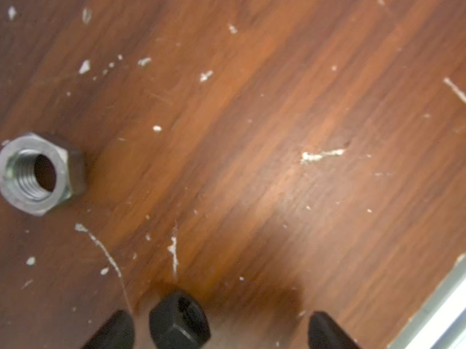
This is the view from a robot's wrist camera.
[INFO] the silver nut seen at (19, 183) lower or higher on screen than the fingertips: higher
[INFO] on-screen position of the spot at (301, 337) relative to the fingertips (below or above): below
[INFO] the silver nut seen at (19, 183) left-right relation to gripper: left
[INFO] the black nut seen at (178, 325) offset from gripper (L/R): 0.5 inches left
